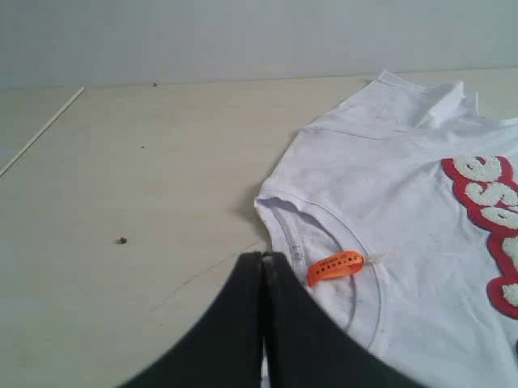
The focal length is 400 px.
Input: If one sentence says the T-shirt at pixel (400, 175) is not left of centre and another says the T-shirt at pixel (400, 175) is not right of centre, which sentence is correct, the first or the second?
(1) the second
(2) the first
Output: (2)
Input: Sweeping your eyes across from the left edge, would the glossy orange neck tag at pixel (346, 263) be seen after or before the midpoint?
(1) before
(2) after
Output: (2)
Input: Pulling the glossy orange neck tag at pixel (346, 263) to centre it in the picture: is the trailing edge its right or left side?
(1) right
(2) left
Output: (1)
